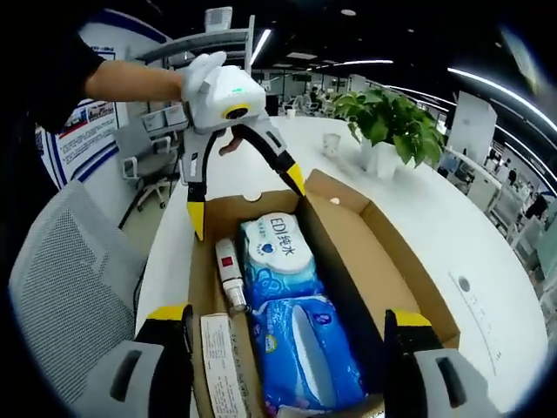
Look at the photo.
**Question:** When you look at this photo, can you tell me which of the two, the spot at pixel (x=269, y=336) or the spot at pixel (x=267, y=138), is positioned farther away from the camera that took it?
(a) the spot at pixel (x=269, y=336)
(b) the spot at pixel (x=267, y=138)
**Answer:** b

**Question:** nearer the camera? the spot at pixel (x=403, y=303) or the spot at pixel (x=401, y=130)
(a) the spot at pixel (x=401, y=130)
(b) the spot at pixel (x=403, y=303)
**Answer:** b

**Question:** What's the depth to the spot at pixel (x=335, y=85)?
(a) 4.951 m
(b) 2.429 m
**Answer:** a

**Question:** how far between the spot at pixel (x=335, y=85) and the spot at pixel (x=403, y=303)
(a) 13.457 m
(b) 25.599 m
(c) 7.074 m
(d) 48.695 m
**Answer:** c

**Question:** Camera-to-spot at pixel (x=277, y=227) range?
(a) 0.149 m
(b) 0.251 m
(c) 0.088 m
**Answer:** b

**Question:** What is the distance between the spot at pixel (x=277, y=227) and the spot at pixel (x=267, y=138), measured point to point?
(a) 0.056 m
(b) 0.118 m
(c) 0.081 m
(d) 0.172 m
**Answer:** b

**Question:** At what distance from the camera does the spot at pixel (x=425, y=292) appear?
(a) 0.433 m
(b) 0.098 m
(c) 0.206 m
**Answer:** c

